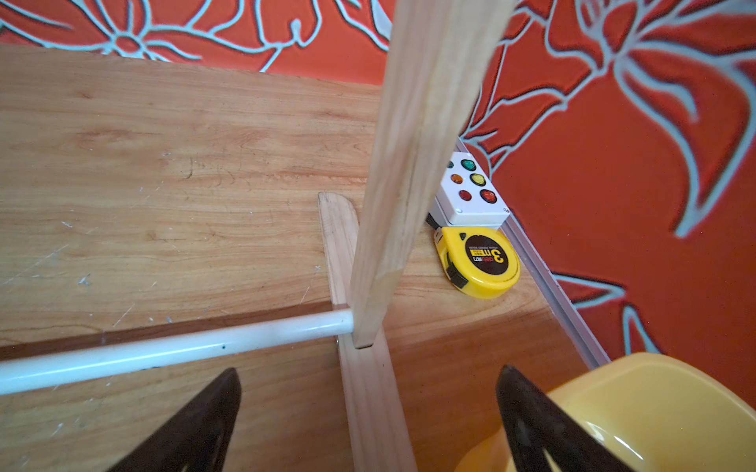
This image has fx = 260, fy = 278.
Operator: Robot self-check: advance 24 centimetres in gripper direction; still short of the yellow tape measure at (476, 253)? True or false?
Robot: False.
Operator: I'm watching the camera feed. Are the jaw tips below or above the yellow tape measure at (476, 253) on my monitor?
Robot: Below.
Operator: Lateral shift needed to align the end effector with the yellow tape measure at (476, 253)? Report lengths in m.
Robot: Right by 0.082 metres.
